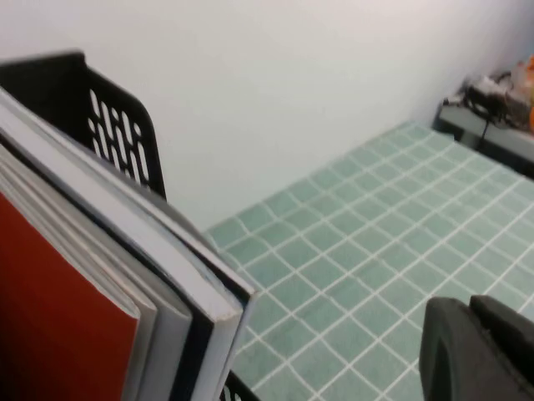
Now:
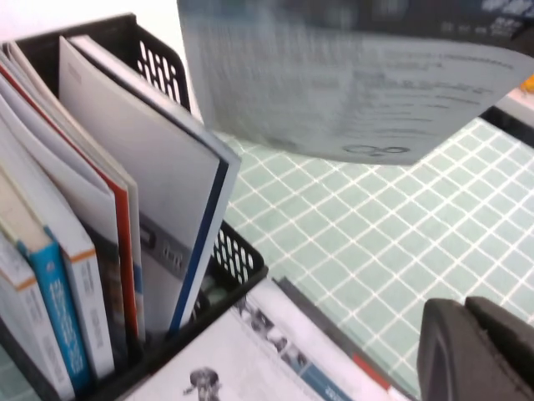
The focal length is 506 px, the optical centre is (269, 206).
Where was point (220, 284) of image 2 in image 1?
out of view
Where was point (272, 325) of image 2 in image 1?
out of view
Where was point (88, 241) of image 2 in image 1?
out of view
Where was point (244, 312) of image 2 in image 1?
out of view
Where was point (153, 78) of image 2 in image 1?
[110, 143]
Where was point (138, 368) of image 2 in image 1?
out of view
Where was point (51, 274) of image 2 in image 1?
out of view
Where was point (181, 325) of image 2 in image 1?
out of view
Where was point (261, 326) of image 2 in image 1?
out of view
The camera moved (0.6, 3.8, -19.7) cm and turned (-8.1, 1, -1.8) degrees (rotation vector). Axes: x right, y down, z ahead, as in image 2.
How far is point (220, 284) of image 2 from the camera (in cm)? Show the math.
Match in image 1: out of view, so can't triangulate
Depth ≈ 64.6 cm
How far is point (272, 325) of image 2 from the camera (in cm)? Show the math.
Match in image 1: out of view, so can't triangulate
Depth ≈ 51.9 cm
